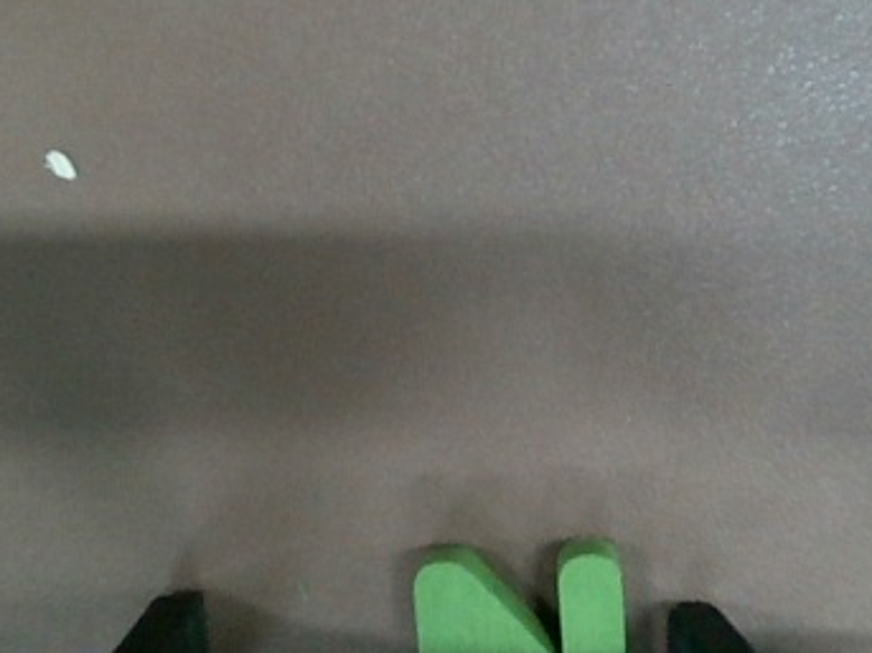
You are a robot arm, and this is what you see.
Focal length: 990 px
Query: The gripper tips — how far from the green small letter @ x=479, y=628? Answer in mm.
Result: Around 26 millimeters
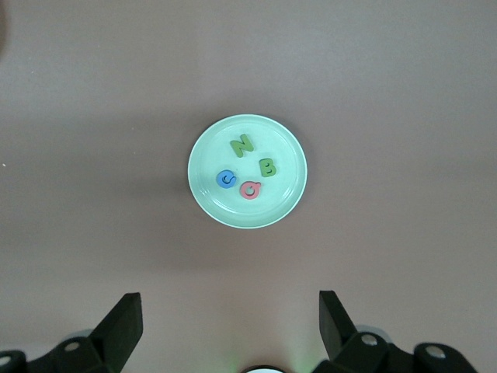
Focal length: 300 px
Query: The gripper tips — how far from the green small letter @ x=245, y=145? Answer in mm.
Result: Around 365 millimeters
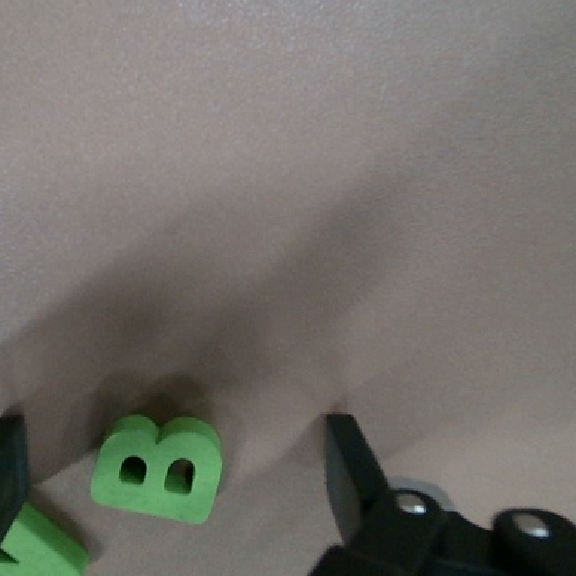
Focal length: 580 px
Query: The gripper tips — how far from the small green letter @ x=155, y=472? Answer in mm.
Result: Around 23 millimeters
